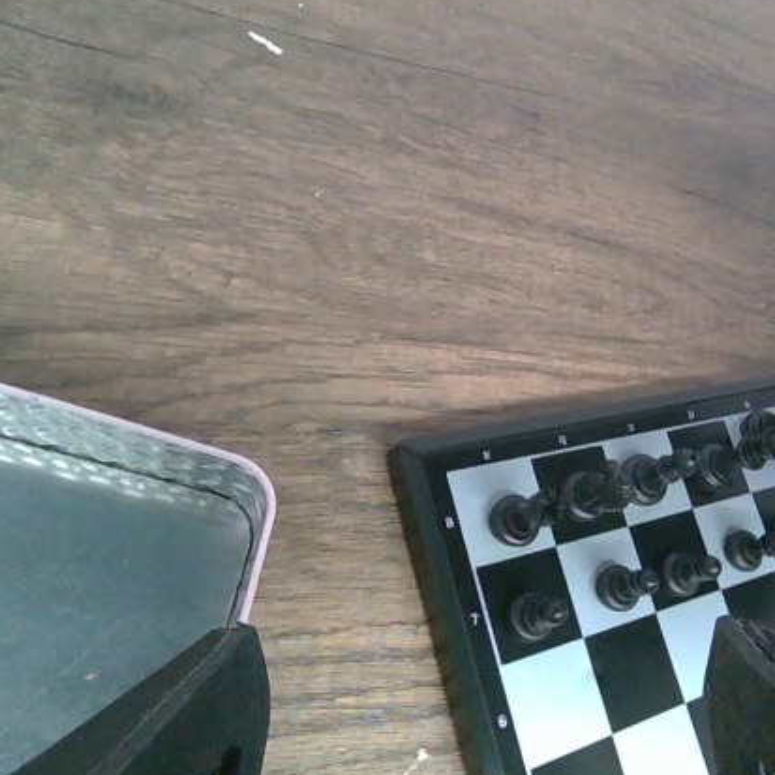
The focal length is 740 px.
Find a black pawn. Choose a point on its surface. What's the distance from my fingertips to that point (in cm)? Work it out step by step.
Where the fingertips would meet: pixel (488, 668), depth ≈ 9.5 cm
Black pawn: pixel (620, 586), depth ≈ 24.9 cm
Ahead = object depth - fingertip depth = 24.9 - 9.5 = 15.4 cm
Right of the fingertips ≈ 4.5 cm
Down from the fingertips ≈ 2.8 cm
Straight-line distance = sqrt(ahead^2 + right^2 + down^2) = sqrt(15.4^2 + 4.5^2 + 2.8^2) = 16.3 cm
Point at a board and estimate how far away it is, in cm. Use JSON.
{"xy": [582, 723], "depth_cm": 23.7}
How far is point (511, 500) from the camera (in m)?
0.248
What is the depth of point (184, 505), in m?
0.224
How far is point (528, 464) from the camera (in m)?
0.261
